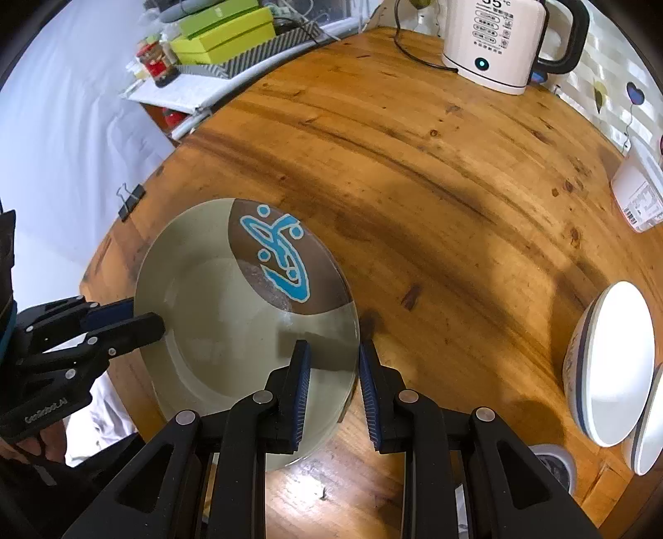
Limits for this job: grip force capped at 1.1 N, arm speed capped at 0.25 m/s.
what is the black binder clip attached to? It's clipped on the edge of the wooden table.
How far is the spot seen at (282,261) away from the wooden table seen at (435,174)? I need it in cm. around 15.4 cm
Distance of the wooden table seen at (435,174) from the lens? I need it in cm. around 19.1 cm
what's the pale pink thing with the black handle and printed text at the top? It looks like an electric kettle.
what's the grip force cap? 1.1 N
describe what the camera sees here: A black two-finger gripper is over a round wooden table with a beige and brown plate, white bowls and a kettle, while another black robot gripper reaches in from the left.
